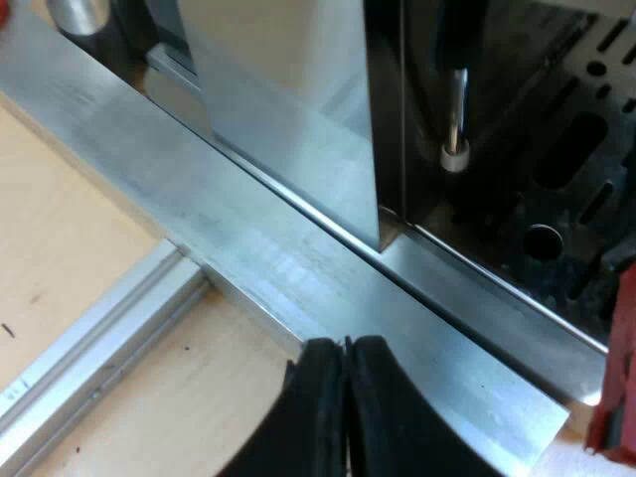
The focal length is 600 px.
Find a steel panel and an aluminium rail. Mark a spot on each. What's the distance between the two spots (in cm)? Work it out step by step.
Steel panel: pixel (299, 108), depth ≈ 24.5 cm
Aluminium rail: pixel (99, 344), depth ≈ 30.7 cm
Gap across the image ≈ 14.8 cm
Depth gap = 30.7 - 24.5 = 6.2 cm
Straight-line distance = √(gap across the image² + depth gap²) = √(14.8² + 6.2²) = 16.0 cm
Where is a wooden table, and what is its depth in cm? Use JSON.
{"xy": [69, 229], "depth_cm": 36.5}
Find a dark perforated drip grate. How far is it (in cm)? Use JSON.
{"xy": [566, 179], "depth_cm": 30.3}
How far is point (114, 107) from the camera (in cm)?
34.1
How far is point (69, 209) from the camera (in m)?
0.370
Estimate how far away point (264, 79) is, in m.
0.246
